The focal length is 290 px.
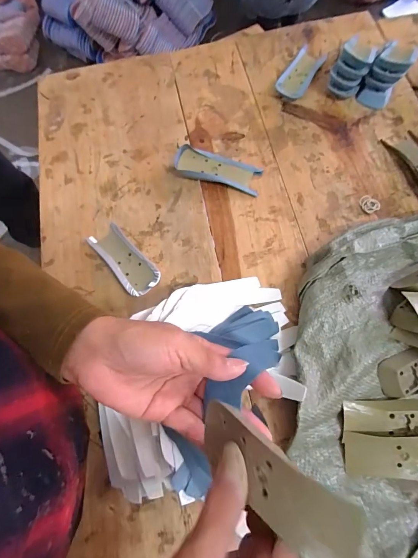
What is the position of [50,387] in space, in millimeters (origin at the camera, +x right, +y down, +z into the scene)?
(-122, 83, 229)

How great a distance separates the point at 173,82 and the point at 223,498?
21.98 inches

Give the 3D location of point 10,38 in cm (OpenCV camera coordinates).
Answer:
(-92.8, -112.8, 131.9)

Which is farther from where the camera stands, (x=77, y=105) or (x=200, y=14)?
(x=200, y=14)

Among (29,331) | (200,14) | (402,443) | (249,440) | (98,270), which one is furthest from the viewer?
(200,14)

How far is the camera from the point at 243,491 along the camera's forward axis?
168 millimetres

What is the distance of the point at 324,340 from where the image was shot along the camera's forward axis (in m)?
0.323

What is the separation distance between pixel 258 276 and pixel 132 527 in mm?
304

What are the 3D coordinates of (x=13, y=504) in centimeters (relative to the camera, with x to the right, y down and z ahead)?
(-10.2, 11.7, 15.9)

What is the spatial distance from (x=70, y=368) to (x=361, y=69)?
53.1 cm

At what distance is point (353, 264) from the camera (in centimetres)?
33.5

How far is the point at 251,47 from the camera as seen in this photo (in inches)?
19.16

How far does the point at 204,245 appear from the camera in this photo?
1.288 ft

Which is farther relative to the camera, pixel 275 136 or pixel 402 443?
pixel 275 136

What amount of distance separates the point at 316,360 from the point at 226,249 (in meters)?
0.176

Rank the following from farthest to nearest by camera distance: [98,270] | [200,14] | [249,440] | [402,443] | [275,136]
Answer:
[200,14]
[275,136]
[98,270]
[402,443]
[249,440]

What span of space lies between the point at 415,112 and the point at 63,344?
22.58 inches

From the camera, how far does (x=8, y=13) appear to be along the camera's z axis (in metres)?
1.347

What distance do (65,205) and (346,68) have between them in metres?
0.461

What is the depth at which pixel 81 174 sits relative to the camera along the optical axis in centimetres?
43.1

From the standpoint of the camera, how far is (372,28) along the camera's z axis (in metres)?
0.487

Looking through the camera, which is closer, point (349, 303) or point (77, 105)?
point (349, 303)

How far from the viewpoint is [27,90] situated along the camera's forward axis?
1.402 m
